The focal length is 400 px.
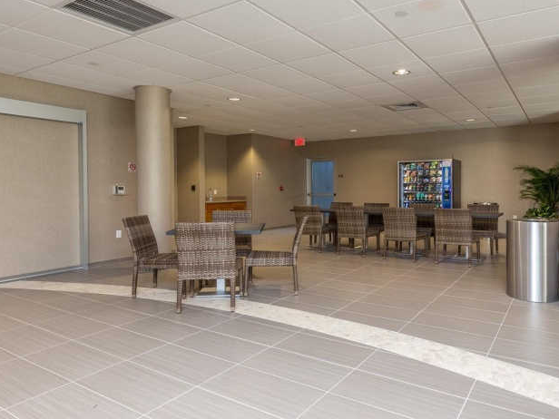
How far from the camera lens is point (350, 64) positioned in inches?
193

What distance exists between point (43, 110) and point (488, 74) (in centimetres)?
604

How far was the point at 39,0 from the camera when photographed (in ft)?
11.2

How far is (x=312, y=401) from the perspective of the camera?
2223 mm

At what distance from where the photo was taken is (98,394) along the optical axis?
241cm

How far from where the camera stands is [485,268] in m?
5.73

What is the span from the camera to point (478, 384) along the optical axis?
7.58 ft

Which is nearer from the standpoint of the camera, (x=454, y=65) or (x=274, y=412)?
(x=274, y=412)

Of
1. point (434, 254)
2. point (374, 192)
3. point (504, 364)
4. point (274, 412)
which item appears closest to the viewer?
point (274, 412)

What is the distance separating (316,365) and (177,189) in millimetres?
8536

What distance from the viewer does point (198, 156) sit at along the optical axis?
9.91 metres

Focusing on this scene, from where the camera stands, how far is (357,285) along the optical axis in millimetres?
4873

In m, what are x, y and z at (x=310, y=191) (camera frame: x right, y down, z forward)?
(1.04, -0.58, 13.01)

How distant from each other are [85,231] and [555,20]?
6398 mm

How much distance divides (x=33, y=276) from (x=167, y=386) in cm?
432

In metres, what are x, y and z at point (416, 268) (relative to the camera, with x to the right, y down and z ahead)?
(2.02, 0.87, 5.79)

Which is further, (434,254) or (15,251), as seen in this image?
(434,254)

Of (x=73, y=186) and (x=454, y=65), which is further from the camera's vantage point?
(x=73, y=186)

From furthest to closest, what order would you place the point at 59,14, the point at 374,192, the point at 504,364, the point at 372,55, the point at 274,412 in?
the point at 374,192
the point at 372,55
the point at 59,14
the point at 504,364
the point at 274,412

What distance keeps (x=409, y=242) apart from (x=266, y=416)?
538cm

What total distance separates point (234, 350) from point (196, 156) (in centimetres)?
755

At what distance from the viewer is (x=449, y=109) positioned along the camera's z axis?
295 inches

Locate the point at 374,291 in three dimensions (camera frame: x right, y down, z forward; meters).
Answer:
(1.09, 0.94, 4.54)
